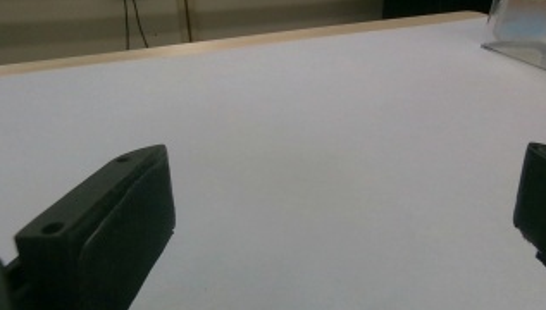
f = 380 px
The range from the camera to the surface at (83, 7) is 125.7 cm.
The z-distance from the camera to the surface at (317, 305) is 17.2 cm.
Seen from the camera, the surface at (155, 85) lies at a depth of 34.8 cm.
